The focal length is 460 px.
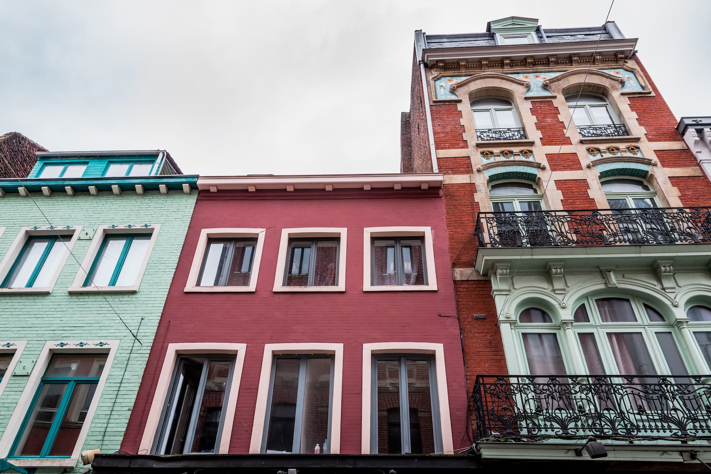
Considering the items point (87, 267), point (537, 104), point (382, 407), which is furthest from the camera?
point (537, 104)

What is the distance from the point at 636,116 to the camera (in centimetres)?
1339

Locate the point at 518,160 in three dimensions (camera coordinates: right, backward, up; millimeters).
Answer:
(4373, -12422, 2040)

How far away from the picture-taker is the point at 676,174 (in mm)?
11891

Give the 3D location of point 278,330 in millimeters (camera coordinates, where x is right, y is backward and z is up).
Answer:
(-1630, -9828, -1975)

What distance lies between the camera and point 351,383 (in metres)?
9.08

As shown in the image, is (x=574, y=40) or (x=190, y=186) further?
(x=574, y=40)

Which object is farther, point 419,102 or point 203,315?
point 419,102

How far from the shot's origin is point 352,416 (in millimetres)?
8719

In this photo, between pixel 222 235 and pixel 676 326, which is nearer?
pixel 676 326

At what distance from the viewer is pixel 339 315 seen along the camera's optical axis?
9.98 m

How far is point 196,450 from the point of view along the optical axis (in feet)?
28.7

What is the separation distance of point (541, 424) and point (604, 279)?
11.7 feet

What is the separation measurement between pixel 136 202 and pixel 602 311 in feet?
38.1

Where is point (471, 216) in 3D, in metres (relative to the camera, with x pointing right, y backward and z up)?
(2.88, -11.52, 0.51)

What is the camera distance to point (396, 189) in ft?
39.8

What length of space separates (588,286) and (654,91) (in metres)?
8.07

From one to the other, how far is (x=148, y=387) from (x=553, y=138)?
11.9 meters

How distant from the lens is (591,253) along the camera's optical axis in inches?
381

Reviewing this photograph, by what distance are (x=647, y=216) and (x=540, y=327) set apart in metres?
3.73

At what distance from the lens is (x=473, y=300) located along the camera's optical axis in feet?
32.9

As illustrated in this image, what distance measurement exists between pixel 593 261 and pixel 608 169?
142 inches

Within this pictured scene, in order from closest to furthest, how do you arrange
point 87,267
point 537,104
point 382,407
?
point 382,407 < point 87,267 < point 537,104
